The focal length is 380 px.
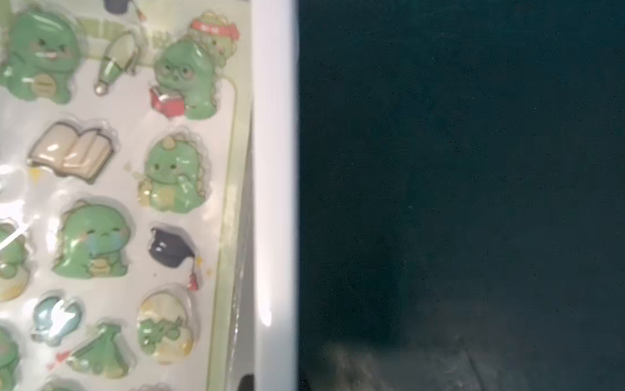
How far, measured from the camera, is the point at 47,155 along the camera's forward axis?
89 millimetres

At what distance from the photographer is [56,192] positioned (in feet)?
0.301

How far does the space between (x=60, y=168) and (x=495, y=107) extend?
0.139 m

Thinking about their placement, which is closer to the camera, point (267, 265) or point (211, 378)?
point (267, 265)

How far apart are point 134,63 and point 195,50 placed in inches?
0.68

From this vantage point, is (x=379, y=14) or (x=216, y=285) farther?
(x=379, y=14)

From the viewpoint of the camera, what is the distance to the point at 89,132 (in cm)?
9.2

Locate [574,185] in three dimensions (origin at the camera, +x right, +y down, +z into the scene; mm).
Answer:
(84, -3, 139)

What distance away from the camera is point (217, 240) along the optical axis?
4.68 inches

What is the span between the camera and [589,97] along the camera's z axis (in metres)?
0.138

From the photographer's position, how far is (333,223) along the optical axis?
5.78 inches

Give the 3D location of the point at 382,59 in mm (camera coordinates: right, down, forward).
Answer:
(24, -47, 144)

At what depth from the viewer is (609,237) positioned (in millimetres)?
138

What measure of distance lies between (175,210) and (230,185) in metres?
0.019

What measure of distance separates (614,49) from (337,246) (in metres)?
0.107

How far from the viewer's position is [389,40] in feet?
0.470

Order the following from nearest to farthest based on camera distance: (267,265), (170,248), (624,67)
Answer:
(267,265) < (170,248) < (624,67)
